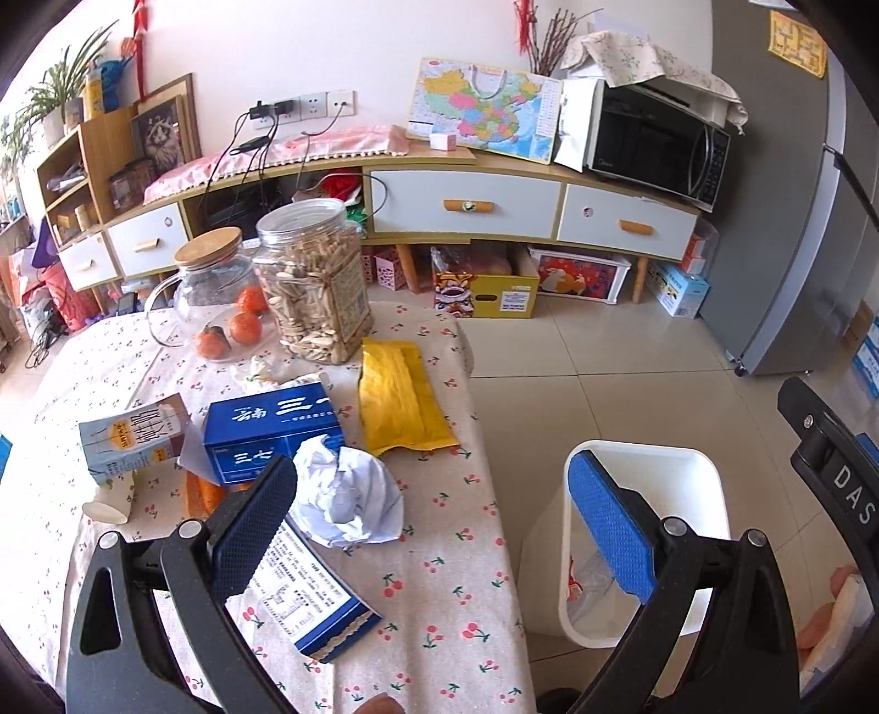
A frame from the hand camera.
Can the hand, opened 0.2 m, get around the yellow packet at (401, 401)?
yes

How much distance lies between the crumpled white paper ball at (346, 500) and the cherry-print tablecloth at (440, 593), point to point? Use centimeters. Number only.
10.4

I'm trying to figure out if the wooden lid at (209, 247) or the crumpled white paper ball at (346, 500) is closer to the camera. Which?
crumpled white paper ball

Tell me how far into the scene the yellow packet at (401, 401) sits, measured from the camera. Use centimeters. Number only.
29.0

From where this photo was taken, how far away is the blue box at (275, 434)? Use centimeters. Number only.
22.1

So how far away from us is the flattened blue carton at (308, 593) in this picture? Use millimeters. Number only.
172

